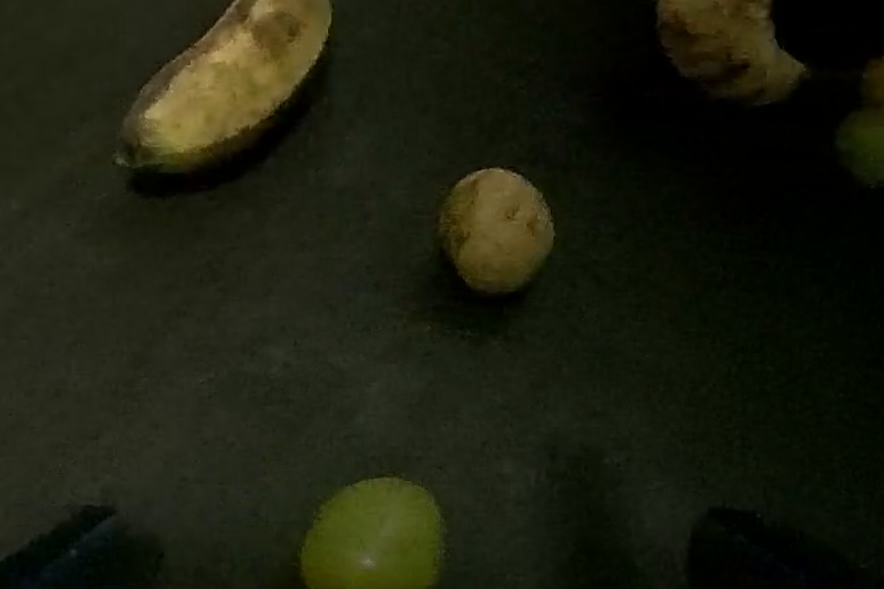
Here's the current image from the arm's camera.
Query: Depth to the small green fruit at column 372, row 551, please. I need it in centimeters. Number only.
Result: 16.5
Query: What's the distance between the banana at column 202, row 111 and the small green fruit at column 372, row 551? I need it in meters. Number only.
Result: 0.118
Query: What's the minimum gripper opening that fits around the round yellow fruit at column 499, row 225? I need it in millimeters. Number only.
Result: 27
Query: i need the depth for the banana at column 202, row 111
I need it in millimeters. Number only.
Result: 231
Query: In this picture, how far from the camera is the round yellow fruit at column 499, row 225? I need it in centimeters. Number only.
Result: 22.1
